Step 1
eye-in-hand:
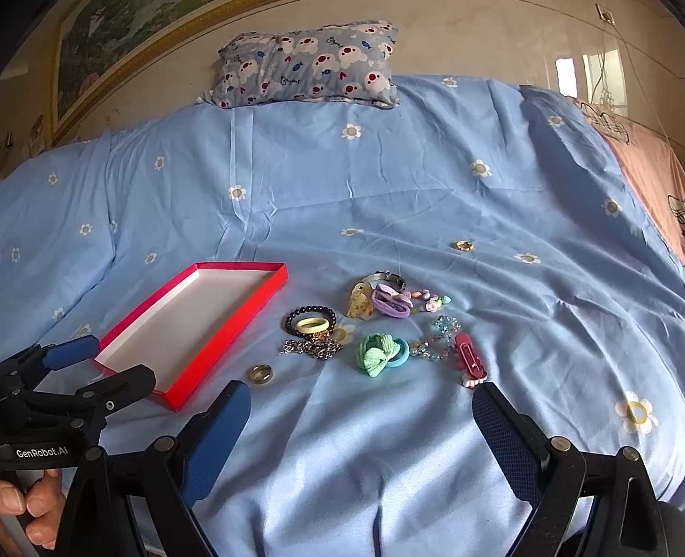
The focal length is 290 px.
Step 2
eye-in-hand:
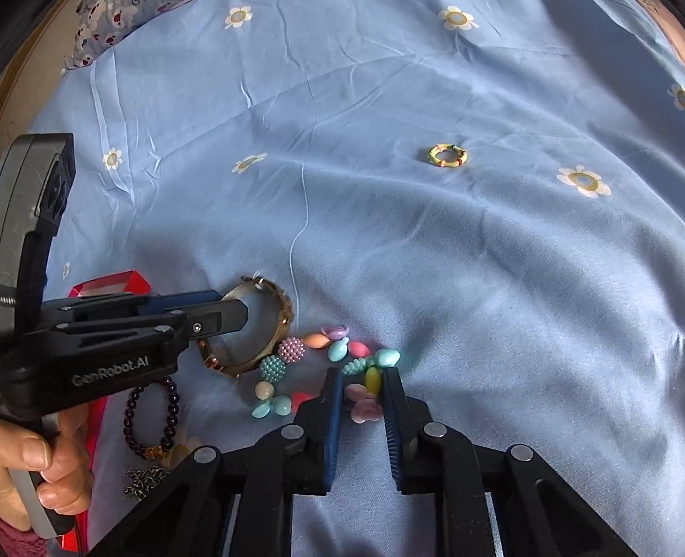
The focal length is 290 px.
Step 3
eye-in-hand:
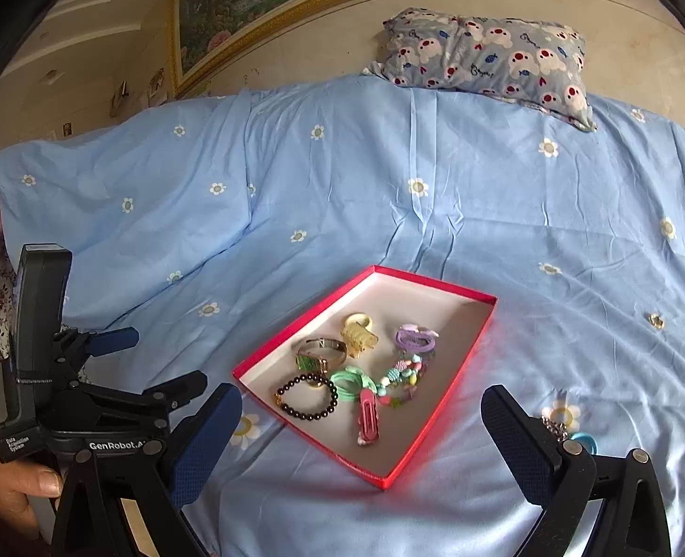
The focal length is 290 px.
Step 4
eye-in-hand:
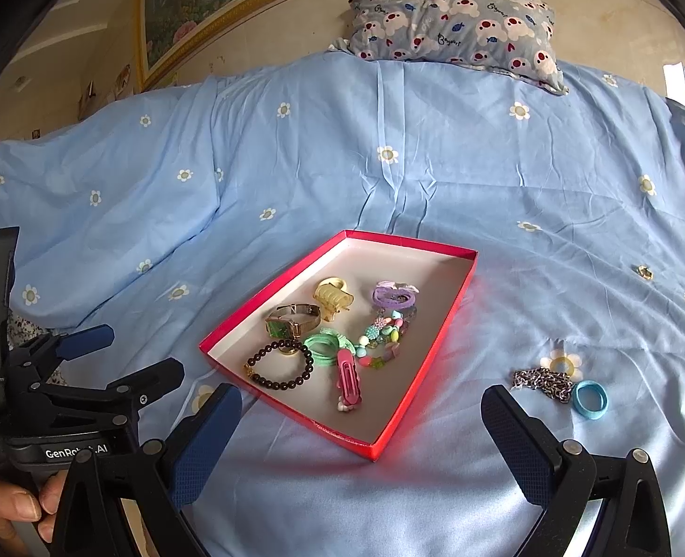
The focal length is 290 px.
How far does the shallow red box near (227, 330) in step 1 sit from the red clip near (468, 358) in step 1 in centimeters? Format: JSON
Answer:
{"result_cm": 26.1}
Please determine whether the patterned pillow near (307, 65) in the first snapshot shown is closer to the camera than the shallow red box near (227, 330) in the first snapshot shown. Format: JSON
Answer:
{"result": false}
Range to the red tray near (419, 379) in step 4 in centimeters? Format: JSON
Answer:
{"result_cm": 20.4}
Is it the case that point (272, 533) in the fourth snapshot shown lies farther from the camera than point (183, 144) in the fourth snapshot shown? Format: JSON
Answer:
{"result": false}
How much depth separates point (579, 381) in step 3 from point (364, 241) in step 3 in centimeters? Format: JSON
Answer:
{"result_cm": 42.4}
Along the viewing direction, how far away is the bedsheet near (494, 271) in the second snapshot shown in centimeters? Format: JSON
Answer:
{"result_cm": 12.2}
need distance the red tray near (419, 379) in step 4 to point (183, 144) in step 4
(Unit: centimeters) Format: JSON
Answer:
{"result_cm": 96.5}
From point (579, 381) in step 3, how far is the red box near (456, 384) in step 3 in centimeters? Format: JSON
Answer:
{"result_cm": 15.2}
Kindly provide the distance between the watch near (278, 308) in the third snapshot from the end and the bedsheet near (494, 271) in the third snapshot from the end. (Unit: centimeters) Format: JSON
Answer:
{"result_cm": 11.3}
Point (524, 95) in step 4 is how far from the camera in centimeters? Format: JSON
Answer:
{"result_cm": 44.9}
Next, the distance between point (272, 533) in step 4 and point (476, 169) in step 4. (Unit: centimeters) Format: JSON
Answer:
{"result_cm": 64.1}
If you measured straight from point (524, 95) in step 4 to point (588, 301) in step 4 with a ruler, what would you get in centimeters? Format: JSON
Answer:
{"result_cm": 49.6}
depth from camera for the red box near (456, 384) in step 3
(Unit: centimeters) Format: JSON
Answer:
{"result_cm": 25.7}
